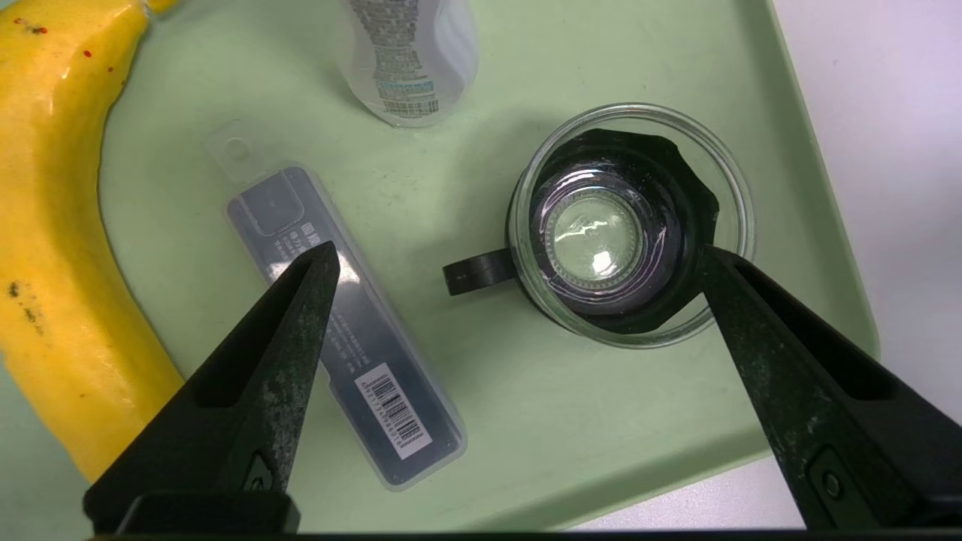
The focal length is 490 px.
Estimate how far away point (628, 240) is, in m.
0.197
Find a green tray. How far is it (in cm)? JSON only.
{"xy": [526, 420], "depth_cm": 19.4}
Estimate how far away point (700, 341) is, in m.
0.199
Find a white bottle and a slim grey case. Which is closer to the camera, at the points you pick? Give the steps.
White bottle: at (409, 60), depth ≈ 13.5 cm
Slim grey case: at (345, 330), depth ≈ 17.6 cm
Comparison: 13.5 < 17.6
Answer: white bottle
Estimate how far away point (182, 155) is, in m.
0.188
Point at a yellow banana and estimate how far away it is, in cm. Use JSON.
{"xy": [53, 225], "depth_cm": 15.7}
